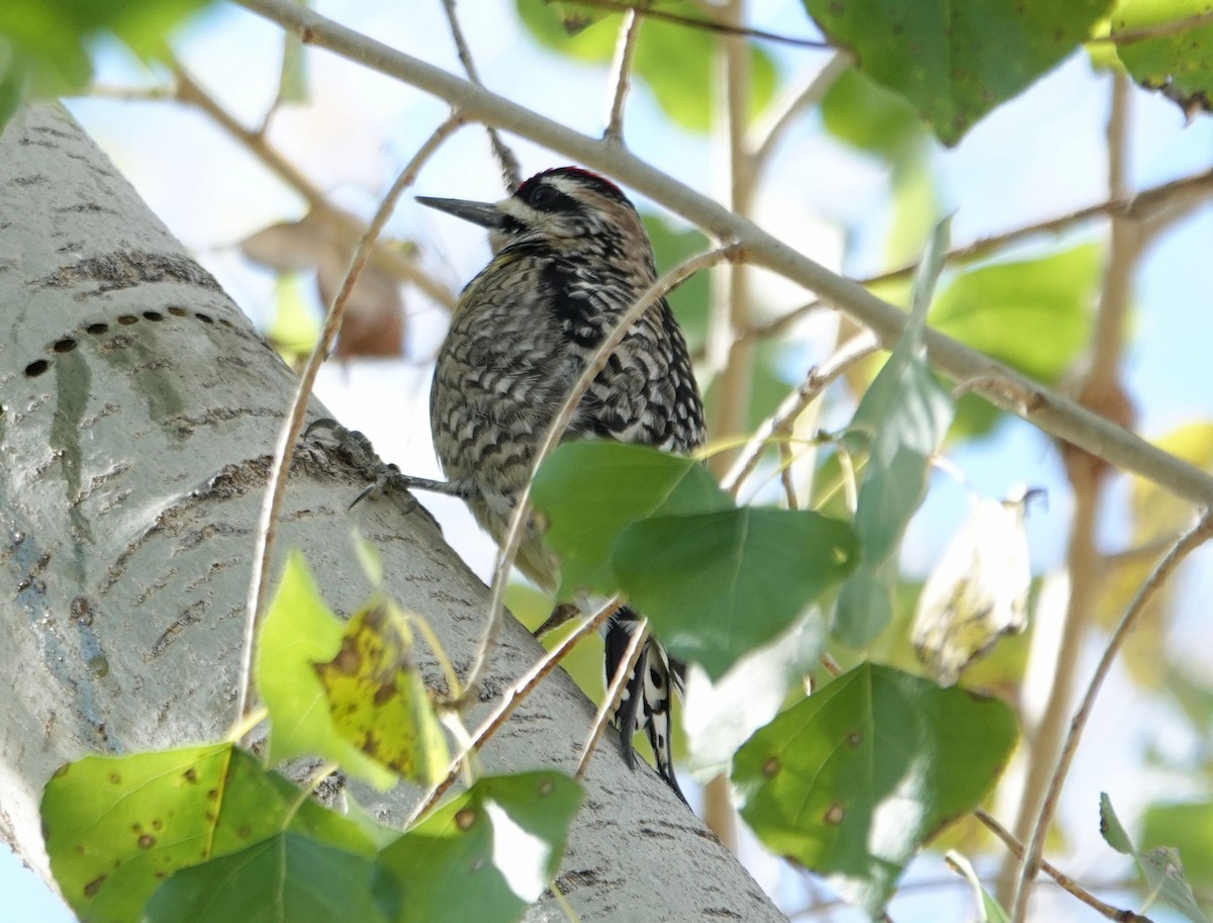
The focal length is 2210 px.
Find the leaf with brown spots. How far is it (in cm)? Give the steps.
Position in the image: (301, 683)
Edge pixels: (286, 562), (352, 775)
Size in the image = √((352 - 286)² + (775 - 562)²) = 223 px
Actual size ≈ 5.4 cm
Depth = focal length · actual size / size in the image = 2210 · 5.4 / 223 = 53.5 cm
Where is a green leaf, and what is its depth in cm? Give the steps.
Position in the image: (893, 457)
Edge pixels: (856, 647), (944, 220)
Size in the image = √((944 - 856)² + (647 - 220)²) = 436 px
Actual size ≈ 10.4 cm
Depth = focal length · actual size / size in the image = 2210 · 10.4 / 436 = 52.7 cm
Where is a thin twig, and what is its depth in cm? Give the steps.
Position in the image: (299, 408)
Edge pixels: (237, 720), (455, 113)
Size in the image = √((455 - 237)² + (720 - 113)²) = 645 px
Actual size ≈ 17.5 cm
Depth = focal length · actual size / size in the image = 2210 · 17.5 / 645 = 60.0 cm
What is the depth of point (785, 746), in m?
0.572
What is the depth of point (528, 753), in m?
0.653
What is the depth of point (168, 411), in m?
0.706
